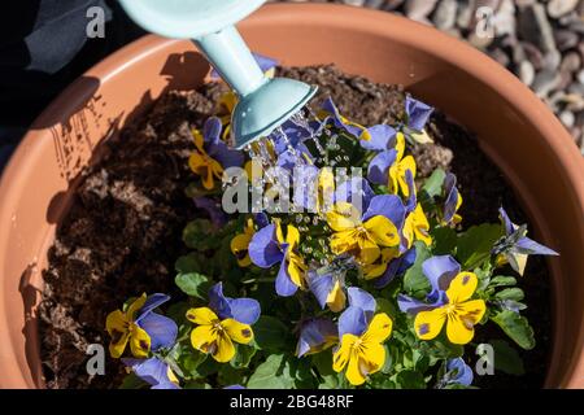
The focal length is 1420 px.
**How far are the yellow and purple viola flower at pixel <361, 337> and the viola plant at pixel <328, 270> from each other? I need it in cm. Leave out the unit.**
3.9

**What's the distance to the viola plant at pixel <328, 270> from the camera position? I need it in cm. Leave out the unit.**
73.7

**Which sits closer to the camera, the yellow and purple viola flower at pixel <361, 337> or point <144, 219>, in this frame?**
yellow and purple viola flower at pixel <361, 337>

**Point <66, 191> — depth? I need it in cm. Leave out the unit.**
89.2

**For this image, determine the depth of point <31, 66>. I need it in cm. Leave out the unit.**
94.2

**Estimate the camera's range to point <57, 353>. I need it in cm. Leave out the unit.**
85.0

